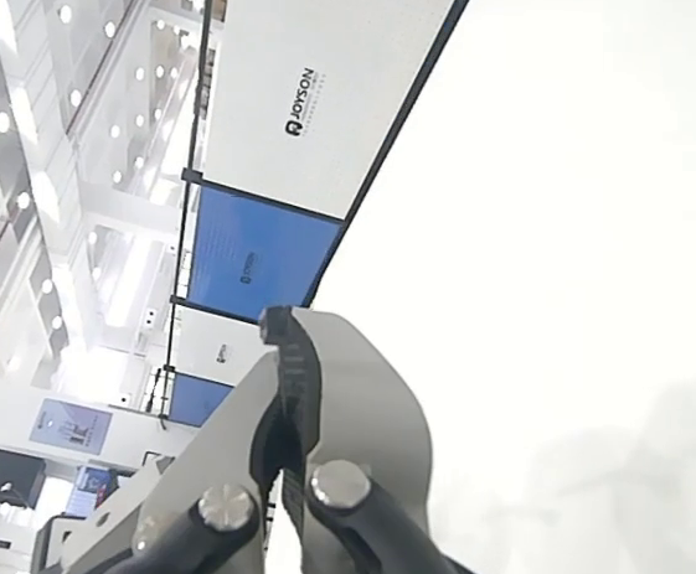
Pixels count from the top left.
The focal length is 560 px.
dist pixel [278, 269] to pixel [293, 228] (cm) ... 31.0
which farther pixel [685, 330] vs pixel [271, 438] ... pixel [685, 330]
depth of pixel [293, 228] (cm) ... 302.4
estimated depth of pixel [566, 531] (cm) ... 16.3
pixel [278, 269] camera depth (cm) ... 322.1
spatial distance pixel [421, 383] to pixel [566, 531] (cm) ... 15.2
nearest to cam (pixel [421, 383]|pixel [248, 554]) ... pixel [248, 554]
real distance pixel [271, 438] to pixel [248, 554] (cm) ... 2.8
